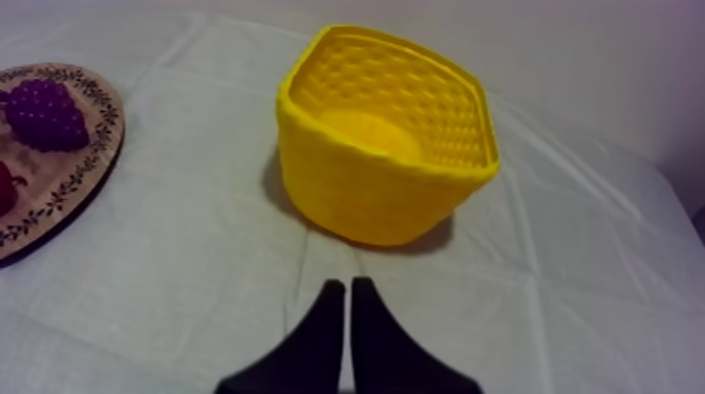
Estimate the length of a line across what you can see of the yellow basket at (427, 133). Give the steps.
Physical size ≈ 16.0 cm
Opposite edges: (279, 90), (477, 189)
Size in pixels = √((477 - 279)² + (189 - 90)²) = 221 px
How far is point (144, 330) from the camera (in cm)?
23.5
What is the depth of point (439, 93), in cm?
44.1
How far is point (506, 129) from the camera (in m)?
0.569
